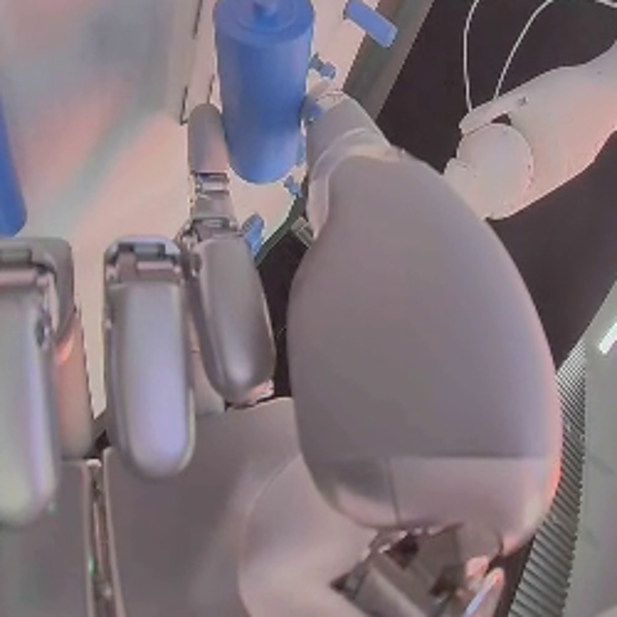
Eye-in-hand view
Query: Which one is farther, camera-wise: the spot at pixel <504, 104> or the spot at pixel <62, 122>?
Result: spot at pixel <504, 104>
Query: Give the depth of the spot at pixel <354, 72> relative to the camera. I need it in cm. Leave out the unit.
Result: 37.2
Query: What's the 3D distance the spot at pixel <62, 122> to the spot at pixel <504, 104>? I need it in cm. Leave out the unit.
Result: 41.7
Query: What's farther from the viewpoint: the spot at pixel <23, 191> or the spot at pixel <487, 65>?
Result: spot at pixel <487, 65>
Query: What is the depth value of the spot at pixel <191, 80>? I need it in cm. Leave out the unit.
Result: 12.6
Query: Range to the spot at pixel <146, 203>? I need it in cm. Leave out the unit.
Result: 17.0
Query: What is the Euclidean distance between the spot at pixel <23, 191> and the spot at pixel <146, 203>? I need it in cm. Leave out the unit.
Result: 8.1
